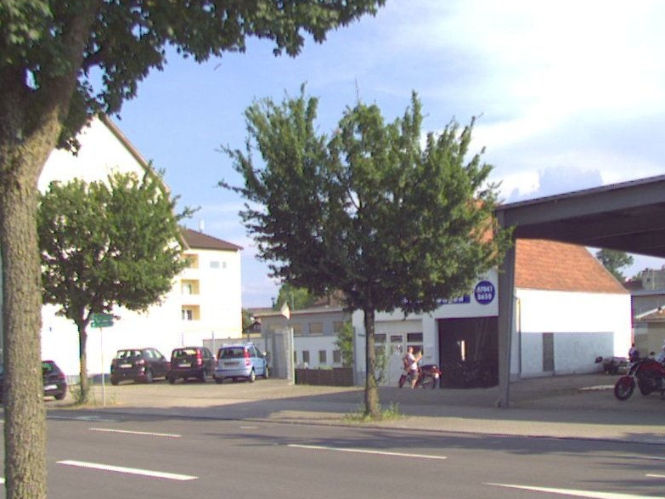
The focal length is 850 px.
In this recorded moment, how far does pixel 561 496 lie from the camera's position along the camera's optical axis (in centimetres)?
857

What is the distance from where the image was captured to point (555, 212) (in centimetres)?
1993

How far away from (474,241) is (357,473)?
32.5ft

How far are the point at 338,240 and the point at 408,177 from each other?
6.75 ft

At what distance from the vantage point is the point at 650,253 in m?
27.9

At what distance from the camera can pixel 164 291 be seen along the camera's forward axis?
26335 millimetres

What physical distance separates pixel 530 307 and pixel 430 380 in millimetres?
4928

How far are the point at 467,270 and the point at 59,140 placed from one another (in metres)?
14.6

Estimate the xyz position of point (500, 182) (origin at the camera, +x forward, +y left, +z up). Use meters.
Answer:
(19.93, -3.91, 1.48)

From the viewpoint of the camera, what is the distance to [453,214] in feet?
57.0

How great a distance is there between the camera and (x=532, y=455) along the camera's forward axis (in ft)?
40.6

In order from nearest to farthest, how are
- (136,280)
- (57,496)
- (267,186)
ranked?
(57,496), (267,186), (136,280)

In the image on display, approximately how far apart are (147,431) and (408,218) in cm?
710

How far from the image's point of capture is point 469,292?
19628 mm

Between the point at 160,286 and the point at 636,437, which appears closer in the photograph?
the point at 636,437

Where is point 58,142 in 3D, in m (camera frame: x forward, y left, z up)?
(4.53, 1.43, 0.53)

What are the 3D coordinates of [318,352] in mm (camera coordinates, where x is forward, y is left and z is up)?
(65415, 1060, -7782)

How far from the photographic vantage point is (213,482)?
9.96 m

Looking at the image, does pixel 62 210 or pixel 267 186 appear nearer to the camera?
pixel 267 186

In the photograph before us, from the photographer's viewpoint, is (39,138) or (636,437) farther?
(636,437)

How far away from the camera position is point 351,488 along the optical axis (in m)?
9.36

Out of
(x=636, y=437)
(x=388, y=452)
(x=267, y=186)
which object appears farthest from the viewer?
(x=267, y=186)

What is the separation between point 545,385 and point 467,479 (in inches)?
794
